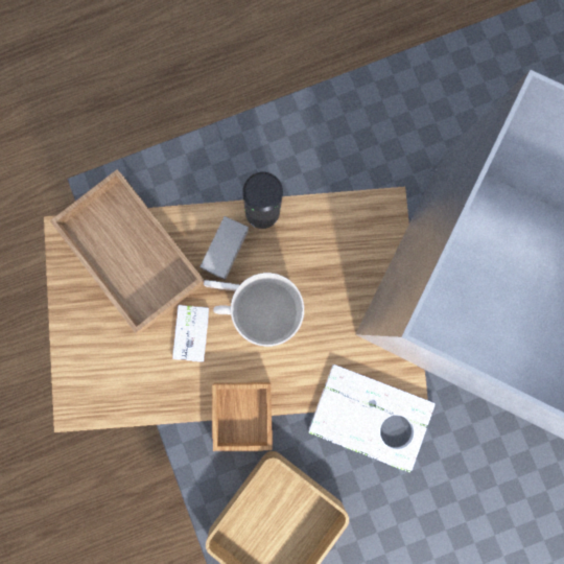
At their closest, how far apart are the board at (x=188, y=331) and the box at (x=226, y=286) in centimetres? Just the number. 3.1
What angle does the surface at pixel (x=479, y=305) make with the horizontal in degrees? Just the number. 0
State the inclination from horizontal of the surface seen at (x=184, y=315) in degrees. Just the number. 0
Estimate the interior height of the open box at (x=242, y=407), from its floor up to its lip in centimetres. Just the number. 2.6
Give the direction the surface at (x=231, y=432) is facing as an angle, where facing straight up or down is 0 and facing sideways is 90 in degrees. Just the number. 0
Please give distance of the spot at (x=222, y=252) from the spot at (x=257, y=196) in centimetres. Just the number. 13.2
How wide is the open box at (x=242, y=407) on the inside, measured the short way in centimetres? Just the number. 7.3
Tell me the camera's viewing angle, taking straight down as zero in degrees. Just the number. 5
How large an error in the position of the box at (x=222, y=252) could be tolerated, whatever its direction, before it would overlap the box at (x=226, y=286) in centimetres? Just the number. 0.7
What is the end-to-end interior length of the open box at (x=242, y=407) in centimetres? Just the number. 8.1
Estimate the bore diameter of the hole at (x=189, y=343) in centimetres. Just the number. 1.3
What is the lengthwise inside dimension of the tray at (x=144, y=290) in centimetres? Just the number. 19.9
